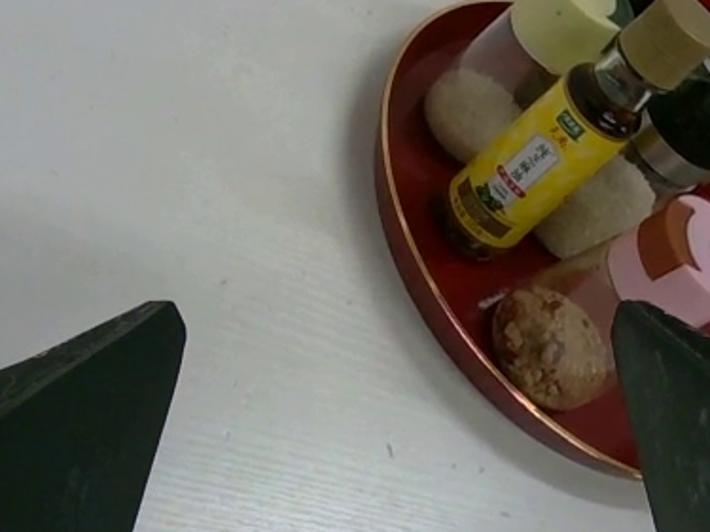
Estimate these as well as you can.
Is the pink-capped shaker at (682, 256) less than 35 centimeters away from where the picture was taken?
yep
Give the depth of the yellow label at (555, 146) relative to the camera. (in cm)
roughly 29 centimeters
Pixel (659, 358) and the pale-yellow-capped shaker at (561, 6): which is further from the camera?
the pale-yellow-capped shaker at (561, 6)
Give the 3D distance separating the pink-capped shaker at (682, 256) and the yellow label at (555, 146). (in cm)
roughly 7 centimeters
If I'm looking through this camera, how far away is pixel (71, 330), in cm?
roughly 26 centimeters
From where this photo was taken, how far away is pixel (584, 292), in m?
roughly 0.30 meters
